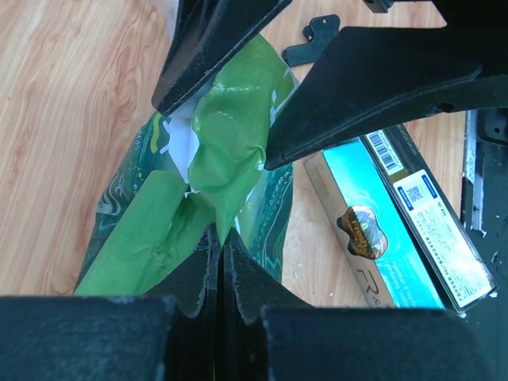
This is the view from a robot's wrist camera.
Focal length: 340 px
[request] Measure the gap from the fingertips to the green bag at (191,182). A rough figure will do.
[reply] about 3 centimetres
